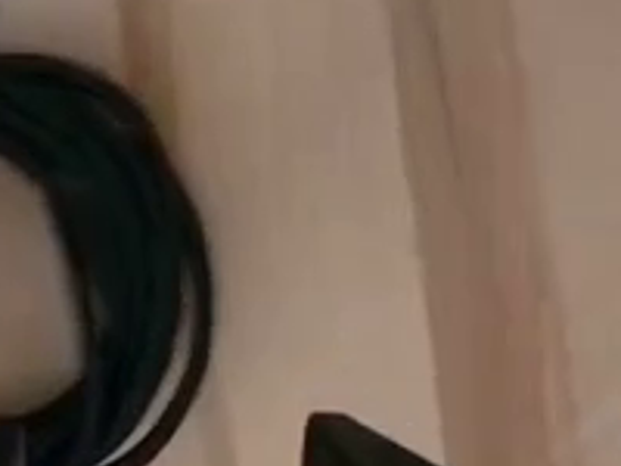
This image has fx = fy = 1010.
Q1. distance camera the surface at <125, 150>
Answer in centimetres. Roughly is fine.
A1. 18 centimeters

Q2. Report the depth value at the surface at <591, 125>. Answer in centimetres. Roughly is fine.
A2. 20 centimeters

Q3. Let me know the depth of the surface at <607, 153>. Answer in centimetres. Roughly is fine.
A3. 20 centimeters

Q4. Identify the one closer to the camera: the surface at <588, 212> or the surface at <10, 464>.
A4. the surface at <10, 464>

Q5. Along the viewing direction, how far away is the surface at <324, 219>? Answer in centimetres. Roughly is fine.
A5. 20 centimeters

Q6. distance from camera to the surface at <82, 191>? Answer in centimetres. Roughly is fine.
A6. 17 centimeters

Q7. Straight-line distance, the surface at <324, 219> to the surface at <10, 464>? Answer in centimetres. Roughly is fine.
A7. 12 centimeters

